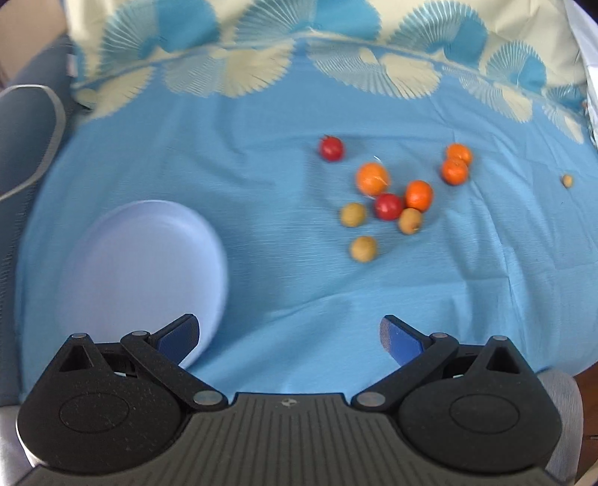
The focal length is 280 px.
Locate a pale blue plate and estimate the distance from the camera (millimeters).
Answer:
[123, 262], 265 millimeters

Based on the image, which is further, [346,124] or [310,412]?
[346,124]

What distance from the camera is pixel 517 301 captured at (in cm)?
24.7

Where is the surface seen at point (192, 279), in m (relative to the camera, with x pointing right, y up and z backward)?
(-0.096, -0.029, -0.258)

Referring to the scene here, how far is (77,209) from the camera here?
0.980 feet

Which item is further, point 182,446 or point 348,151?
point 348,151

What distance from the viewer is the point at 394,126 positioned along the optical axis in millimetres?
355

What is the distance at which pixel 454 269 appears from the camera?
26.3 centimetres

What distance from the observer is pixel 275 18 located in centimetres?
37.6

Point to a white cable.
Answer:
(59,120)

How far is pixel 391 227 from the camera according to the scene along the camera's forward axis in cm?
29.2

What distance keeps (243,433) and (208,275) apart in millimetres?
219

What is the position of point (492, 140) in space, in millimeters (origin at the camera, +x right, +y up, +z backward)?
(341, 186, -354)

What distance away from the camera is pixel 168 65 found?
16.40 inches

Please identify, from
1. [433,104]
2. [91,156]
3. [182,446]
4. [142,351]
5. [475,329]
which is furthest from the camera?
[433,104]

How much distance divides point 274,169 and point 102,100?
0.412m

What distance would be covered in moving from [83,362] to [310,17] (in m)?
0.567

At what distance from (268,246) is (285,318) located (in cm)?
7.8

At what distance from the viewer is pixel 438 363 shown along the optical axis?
73mm
